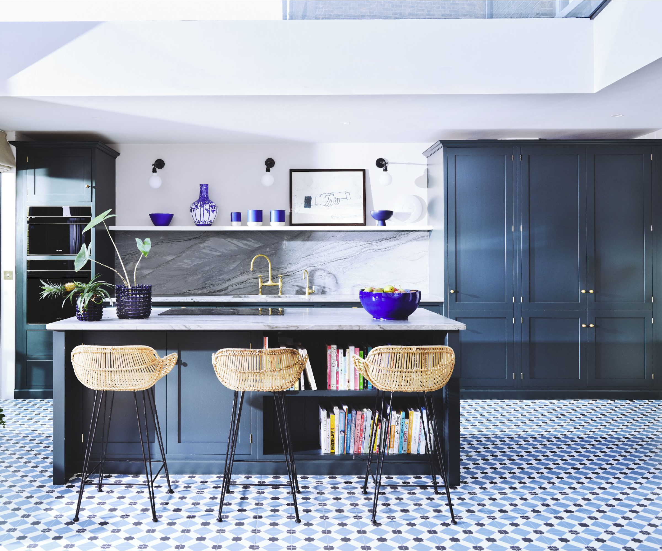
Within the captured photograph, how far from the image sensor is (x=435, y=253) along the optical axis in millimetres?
4945

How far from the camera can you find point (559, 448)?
3.51 meters

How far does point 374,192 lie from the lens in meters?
5.28

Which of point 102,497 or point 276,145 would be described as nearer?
point 102,497

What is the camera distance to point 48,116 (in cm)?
403

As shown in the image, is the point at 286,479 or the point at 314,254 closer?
the point at 286,479

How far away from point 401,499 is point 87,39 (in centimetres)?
354

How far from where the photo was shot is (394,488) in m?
2.87

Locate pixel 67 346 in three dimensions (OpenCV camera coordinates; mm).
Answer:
(-1519, 409, 2902)

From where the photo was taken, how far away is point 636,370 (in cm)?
470

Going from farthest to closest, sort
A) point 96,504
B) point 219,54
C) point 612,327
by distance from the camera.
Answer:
point 612,327
point 219,54
point 96,504

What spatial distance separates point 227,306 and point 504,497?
2889 millimetres

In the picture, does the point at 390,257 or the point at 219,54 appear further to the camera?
the point at 390,257

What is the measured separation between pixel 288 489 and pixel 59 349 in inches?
60.3

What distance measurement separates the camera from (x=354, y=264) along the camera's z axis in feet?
17.3

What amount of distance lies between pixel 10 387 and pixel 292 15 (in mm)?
4222

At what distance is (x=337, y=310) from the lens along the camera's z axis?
352 centimetres

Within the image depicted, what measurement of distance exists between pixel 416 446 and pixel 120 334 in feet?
6.23

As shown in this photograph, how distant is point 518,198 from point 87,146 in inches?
159

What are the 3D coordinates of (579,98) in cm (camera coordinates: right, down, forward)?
(180, -128, 363)

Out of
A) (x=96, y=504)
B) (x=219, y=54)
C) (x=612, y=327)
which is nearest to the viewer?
(x=96, y=504)

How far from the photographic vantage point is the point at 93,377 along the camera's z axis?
8.38 ft

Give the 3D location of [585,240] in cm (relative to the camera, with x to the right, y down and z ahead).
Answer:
(236, -32, 466)
